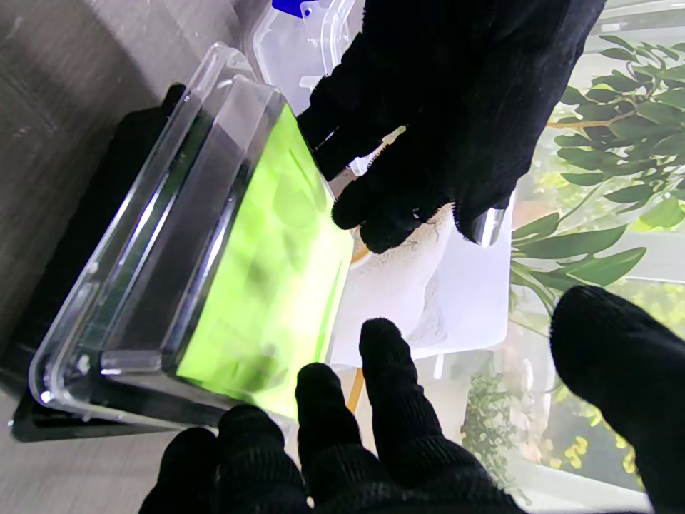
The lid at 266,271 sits 15.3 cm from the camera.
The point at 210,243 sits 12.5 cm from the camera.
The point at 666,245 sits 36.7 cm from the camera.
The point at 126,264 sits 10.9 cm from the camera.
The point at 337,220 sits 20.3 cm from the camera.
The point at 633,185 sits 40.9 cm from the camera.
